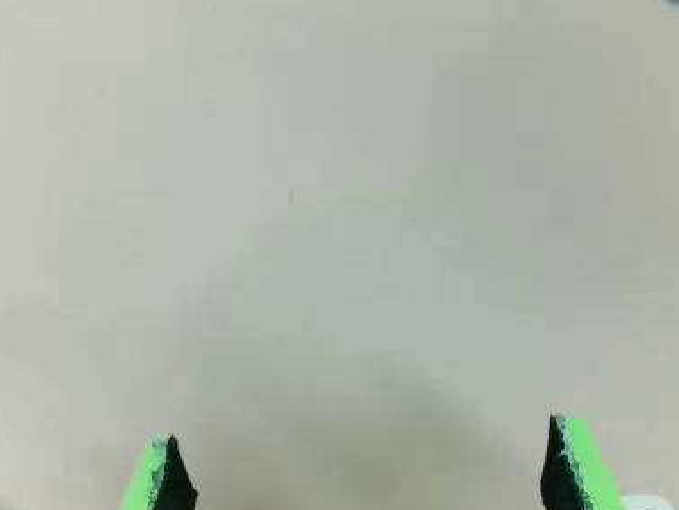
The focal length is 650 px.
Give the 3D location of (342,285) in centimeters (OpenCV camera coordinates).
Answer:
(0.1, 1.2, 25.4)

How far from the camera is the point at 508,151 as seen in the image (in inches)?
10.73

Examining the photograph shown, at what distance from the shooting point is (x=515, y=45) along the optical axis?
0.924ft

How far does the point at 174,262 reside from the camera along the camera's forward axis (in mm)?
247

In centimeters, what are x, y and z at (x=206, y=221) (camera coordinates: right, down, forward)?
(-5.2, -1.4, 25.1)

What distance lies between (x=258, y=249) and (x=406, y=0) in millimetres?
131

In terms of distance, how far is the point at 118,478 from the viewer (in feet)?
0.757

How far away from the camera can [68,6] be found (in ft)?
0.844

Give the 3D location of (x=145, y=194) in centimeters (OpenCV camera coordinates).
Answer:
(-7.7, -2.4, 24.9)

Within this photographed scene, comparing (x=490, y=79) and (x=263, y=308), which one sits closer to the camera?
(x=263, y=308)

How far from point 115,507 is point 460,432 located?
0.140m

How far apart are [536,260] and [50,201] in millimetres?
202

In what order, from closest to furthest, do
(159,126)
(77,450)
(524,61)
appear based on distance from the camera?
(77,450)
(159,126)
(524,61)

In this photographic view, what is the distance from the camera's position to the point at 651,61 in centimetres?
29.2

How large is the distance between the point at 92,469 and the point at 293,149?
0.493 feet

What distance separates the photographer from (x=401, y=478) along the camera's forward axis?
0.245 m

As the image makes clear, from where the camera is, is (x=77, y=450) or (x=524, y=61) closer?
(x=77, y=450)

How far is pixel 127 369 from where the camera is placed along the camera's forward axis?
0.780 ft

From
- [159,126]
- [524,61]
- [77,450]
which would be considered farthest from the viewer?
[524,61]

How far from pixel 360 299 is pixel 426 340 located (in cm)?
3.1

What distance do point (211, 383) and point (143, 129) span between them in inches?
4.14

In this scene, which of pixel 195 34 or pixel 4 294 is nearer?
pixel 4 294

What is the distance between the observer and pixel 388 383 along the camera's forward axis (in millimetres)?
250
